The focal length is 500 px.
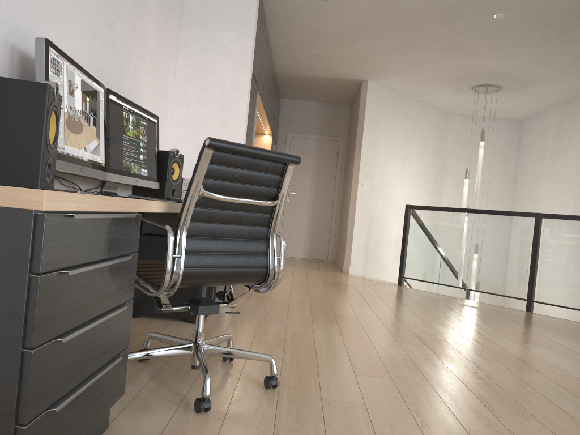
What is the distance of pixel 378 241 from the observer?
739cm

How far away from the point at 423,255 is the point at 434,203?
264 centimetres

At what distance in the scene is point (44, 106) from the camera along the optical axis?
1541 mm

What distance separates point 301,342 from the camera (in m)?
2.97

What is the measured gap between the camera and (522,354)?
3211mm

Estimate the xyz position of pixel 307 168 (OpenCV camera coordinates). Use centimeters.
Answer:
(30, -84, 858)

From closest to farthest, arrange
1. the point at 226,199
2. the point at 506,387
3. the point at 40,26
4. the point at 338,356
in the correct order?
the point at 226,199 < the point at 40,26 < the point at 506,387 < the point at 338,356

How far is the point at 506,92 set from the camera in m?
6.91

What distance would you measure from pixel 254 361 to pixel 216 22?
275 cm

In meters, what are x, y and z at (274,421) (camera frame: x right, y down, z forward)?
(-0.06, 0.73, 1.81)

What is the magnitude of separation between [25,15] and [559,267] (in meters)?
4.87

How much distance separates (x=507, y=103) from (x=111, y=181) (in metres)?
6.61

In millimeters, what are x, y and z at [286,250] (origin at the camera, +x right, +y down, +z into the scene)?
(-53, 557, 8591)

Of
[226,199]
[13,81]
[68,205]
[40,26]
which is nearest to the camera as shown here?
[68,205]

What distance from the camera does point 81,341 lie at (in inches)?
49.2

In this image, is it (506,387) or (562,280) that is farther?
(562,280)

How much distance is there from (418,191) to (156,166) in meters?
5.69

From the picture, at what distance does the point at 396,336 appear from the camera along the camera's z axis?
3380 mm

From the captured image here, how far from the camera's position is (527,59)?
219 inches

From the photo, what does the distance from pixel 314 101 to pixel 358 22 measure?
358 centimetres

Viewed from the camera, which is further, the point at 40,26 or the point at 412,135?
the point at 412,135

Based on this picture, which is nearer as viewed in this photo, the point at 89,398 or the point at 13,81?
the point at 89,398

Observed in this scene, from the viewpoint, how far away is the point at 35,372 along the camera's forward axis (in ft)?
3.39
